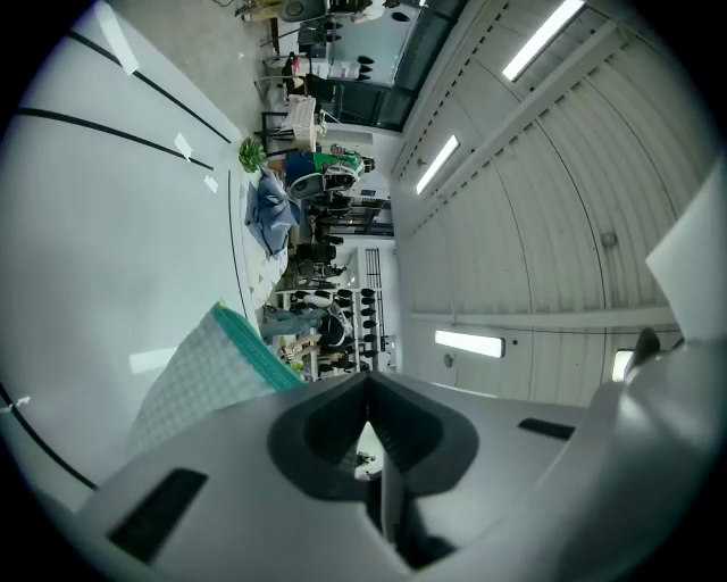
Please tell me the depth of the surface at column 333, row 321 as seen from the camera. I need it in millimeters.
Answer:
2070 millimeters
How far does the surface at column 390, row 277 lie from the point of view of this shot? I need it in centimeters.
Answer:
547.8 centimeters
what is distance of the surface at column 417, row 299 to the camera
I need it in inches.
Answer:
143.4 inches
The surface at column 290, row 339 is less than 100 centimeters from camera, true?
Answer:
no
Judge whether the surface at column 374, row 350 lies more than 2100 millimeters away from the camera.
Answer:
yes
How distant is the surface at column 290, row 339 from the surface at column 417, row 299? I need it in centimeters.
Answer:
265.5 centimeters
